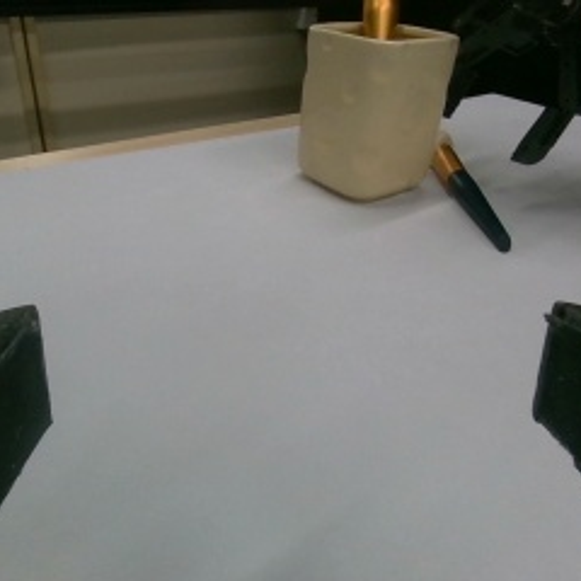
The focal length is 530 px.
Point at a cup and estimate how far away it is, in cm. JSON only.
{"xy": [378, 110], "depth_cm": 34.0}
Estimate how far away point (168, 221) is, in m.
0.35
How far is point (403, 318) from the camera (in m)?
0.27
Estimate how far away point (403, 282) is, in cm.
29.4
